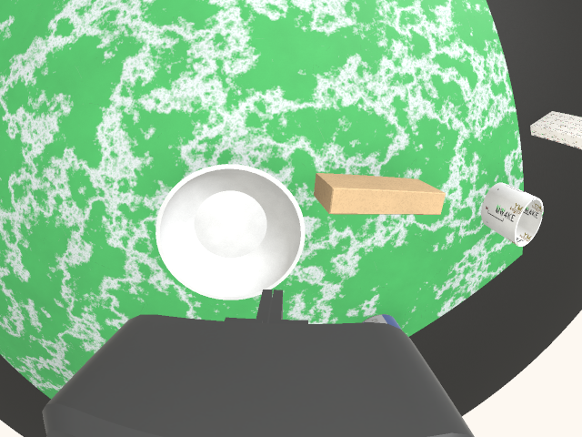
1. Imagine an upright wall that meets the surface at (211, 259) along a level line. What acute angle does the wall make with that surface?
around 57 deg
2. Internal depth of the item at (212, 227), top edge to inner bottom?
around 3 centimeters
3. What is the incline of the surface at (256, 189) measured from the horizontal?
around 37 deg
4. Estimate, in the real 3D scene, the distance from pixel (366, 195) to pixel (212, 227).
around 14 centimeters
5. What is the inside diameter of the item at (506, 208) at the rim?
around 6 centimeters
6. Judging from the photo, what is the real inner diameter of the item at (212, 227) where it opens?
around 12 centimeters
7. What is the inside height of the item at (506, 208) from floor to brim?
around 5 centimeters
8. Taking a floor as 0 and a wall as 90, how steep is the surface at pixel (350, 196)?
around 0 deg
